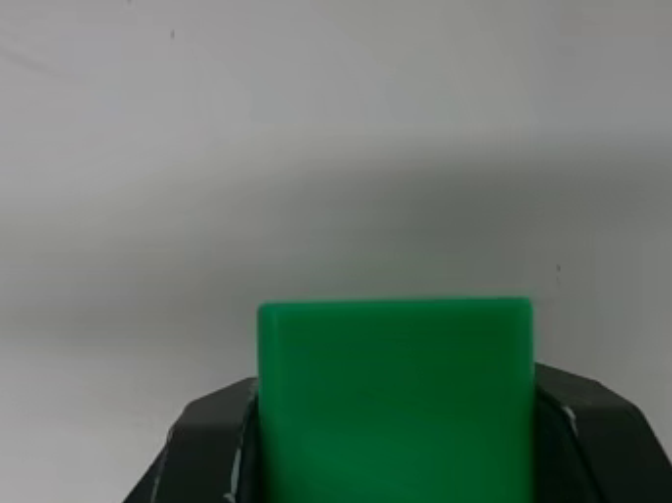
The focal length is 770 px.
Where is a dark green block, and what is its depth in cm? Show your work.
Position in the image: (394, 402)
Edge pixels: (263, 438), (529, 438)
Apparent size = 529 − 263 = 266 px
Physical size ≈ 2.7 cm
Distance = focal length × physical size / apparent size = 770 × 2.7 / 266 = 7.8 cm
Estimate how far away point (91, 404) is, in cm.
10.3
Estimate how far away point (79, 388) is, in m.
0.103
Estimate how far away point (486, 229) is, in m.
0.102
